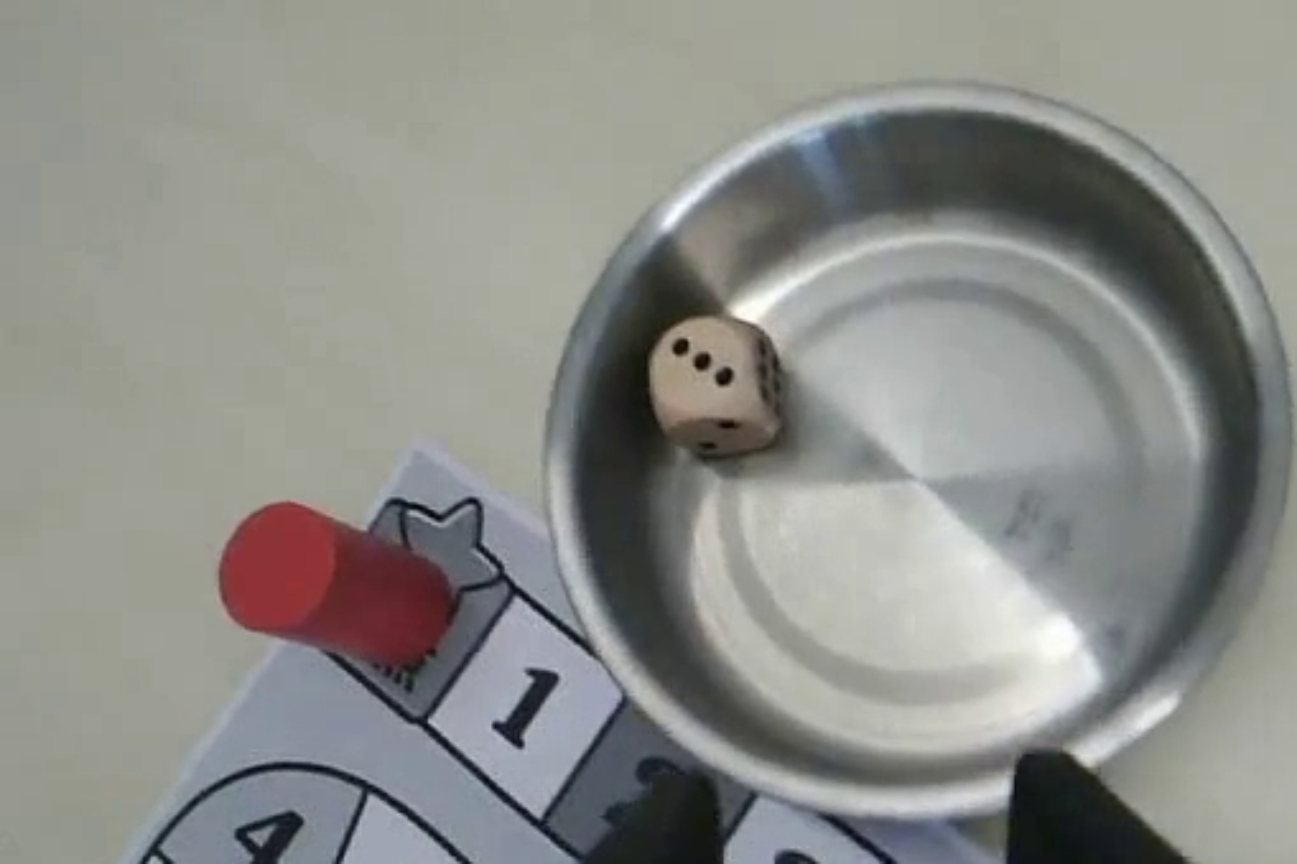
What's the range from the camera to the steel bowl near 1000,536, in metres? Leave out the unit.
0.331

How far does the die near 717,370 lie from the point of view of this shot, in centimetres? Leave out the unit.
32.9

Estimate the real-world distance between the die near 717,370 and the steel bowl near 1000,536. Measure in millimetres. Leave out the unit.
86

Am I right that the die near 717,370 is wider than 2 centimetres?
yes

